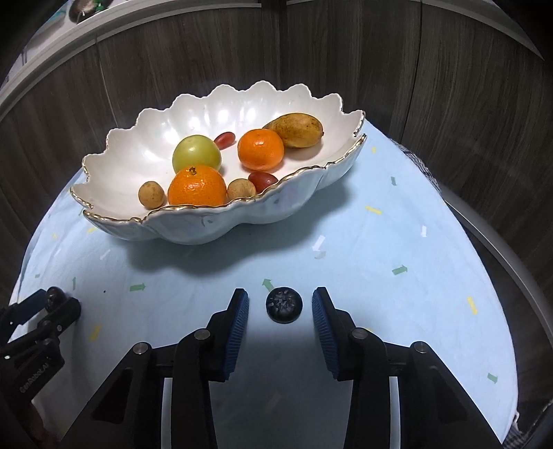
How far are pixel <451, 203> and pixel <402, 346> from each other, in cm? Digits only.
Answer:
34.4
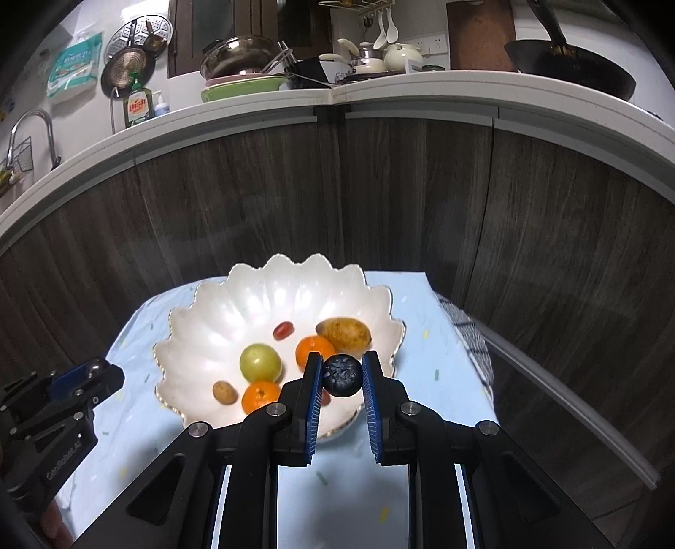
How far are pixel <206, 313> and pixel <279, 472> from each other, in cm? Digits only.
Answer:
23.3
